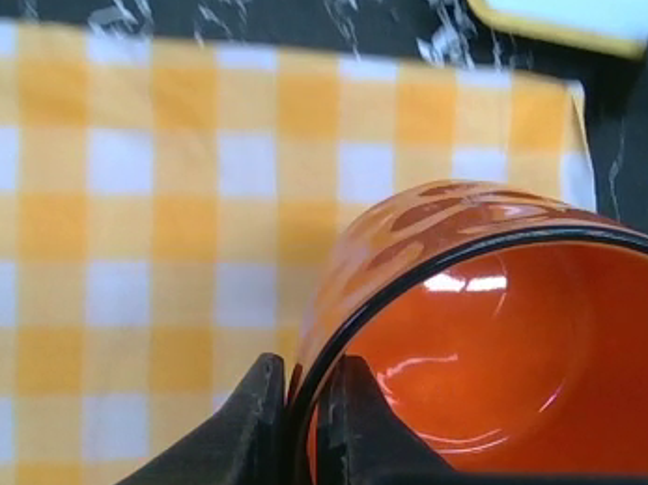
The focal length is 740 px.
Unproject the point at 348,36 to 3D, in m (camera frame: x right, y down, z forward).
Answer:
(0.011, -0.088, 0.320)

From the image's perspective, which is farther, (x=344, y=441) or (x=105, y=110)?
(x=105, y=110)

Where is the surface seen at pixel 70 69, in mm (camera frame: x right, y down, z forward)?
(-100, -68, 296)

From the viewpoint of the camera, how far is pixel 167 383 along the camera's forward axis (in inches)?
11.48

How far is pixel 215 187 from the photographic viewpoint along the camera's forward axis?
30.0cm

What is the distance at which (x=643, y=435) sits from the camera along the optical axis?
0.16 meters

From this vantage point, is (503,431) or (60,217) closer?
(503,431)

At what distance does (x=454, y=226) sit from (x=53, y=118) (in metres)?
0.20

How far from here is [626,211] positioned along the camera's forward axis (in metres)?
0.34

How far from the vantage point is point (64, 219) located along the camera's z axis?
0.950 ft

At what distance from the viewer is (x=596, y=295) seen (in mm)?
180

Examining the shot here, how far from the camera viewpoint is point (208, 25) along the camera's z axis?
310 mm

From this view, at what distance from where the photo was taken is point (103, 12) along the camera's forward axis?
0.994 feet

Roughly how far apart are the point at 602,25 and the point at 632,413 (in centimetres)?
19.1

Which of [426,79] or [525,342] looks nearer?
[525,342]

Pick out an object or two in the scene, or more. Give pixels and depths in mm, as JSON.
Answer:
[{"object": "orange mug", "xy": [572, 372], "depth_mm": 190}]

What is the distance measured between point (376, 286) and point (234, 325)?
0.585 ft

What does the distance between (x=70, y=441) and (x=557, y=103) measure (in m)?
0.25
